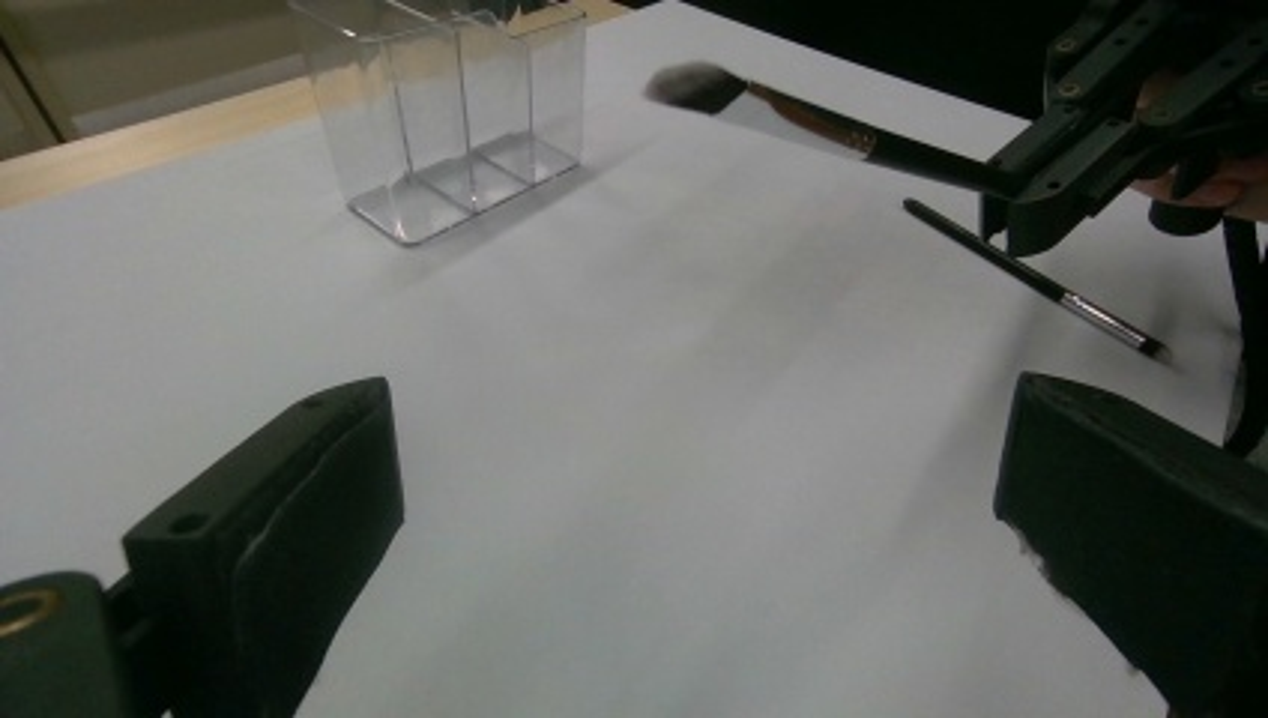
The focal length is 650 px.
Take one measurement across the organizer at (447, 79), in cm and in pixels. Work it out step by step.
Real size ≈ 13.2 cm
Opposite edges: (324, 122), (581, 122)
Size in pixels = 581 - 324 = 257 px
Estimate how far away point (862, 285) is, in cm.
33.1
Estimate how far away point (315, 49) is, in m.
0.276
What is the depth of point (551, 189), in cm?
36.9
